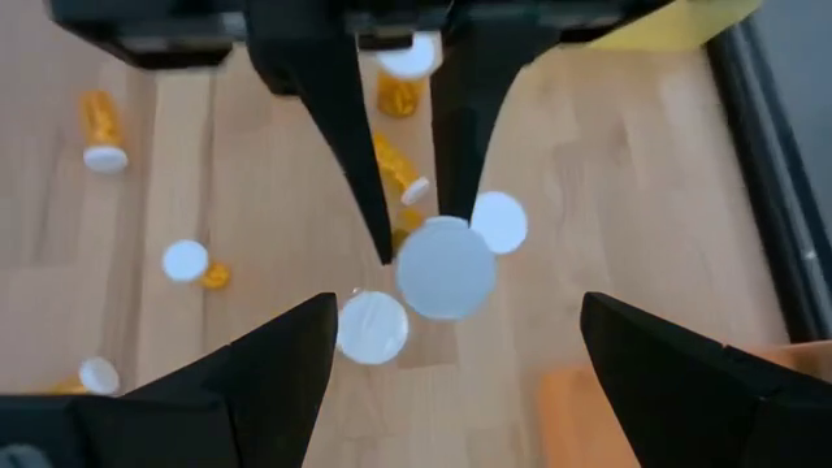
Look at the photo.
Moving straight along its axis, the tool tip reaches the level of the white cap at (x=373, y=329) after 0.129 m.
I need to move sideways to line up with the white cap at (x=373, y=329), and the move is 0.038 m left.
In the wrist camera image, the vertical offset of the white cap at (x=373, y=329) from the gripper's pointing line is 0.091 m down.
